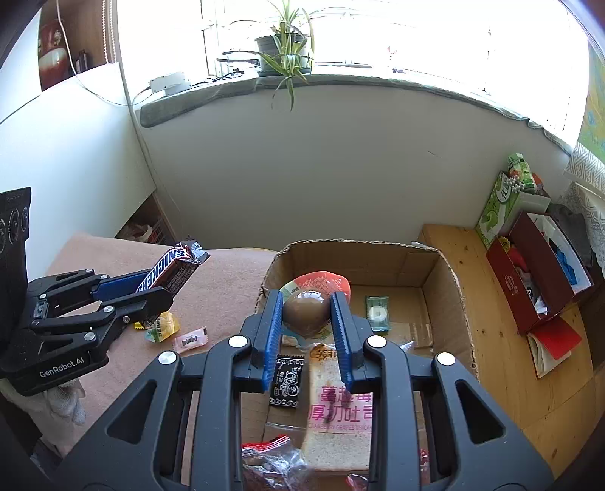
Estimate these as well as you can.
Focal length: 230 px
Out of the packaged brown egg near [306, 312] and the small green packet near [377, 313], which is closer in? the packaged brown egg
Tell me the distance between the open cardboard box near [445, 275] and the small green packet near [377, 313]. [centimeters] 8.0 cm
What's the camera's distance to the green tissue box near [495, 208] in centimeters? 55.3 cm
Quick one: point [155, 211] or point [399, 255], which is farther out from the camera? point [155, 211]
